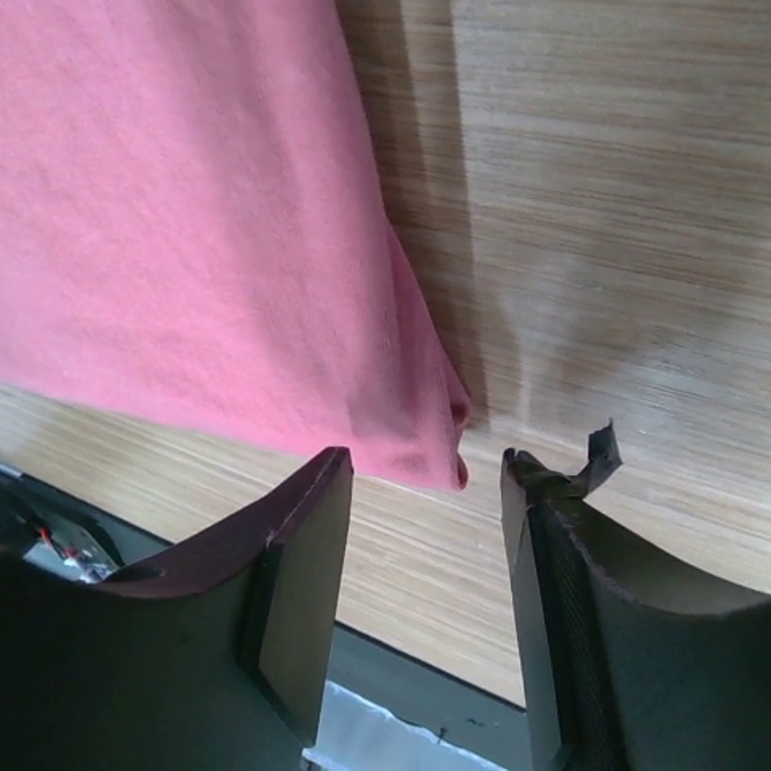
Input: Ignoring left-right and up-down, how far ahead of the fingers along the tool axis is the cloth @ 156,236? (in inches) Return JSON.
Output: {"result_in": 1.6}
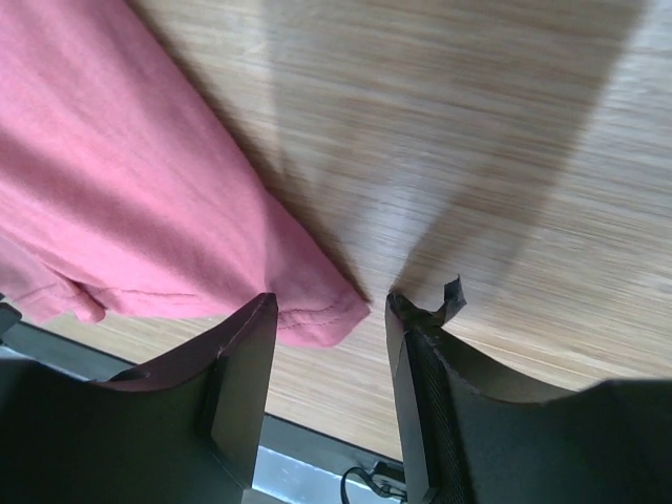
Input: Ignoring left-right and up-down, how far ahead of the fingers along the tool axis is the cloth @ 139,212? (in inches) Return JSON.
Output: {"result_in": 0.8}
